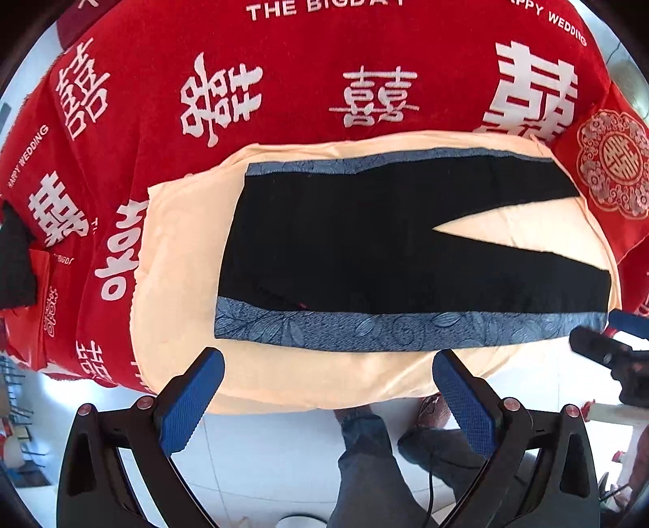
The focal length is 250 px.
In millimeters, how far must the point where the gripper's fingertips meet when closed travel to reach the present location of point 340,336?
238

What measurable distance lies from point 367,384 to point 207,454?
0.860m

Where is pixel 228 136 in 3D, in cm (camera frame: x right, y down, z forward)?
(-21.5, -31.6, 46.4)

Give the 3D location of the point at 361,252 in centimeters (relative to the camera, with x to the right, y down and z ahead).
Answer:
(5.9, -4.1, 40.3)

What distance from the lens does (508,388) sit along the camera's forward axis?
731mm

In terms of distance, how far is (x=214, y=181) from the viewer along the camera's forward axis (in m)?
0.509

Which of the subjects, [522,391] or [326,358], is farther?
[522,391]

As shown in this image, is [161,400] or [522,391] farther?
[522,391]

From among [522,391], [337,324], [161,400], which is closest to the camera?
[161,400]

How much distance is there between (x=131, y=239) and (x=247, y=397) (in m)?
0.495

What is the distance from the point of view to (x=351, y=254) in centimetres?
40.4

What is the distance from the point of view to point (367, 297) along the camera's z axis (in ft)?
1.238

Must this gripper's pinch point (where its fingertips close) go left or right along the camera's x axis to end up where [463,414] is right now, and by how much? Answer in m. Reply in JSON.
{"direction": "right", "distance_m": 0.053}

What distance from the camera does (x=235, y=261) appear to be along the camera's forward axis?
39.5 cm

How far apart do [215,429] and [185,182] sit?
2.858 ft

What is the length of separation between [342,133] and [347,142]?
26mm

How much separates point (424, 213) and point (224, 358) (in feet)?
1.392

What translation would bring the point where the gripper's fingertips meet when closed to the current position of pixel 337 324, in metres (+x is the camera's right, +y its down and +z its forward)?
(0.018, 0.033, 0.236)

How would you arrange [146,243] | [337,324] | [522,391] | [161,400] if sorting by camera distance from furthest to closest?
[522,391] > [146,243] > [337,324] > [161,400]

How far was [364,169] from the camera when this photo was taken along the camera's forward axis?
1.596ft

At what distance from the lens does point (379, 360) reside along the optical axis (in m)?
0.366

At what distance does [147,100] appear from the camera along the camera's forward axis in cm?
34.3

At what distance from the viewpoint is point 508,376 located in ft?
2.437

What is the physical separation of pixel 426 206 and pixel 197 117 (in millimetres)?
512

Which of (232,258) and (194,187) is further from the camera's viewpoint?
(194,187)

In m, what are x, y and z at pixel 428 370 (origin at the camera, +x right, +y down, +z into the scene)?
(0.168, 0.149, 0.364)

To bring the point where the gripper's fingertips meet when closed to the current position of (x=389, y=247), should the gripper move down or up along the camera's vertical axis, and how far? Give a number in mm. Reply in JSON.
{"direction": "up", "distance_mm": 86}
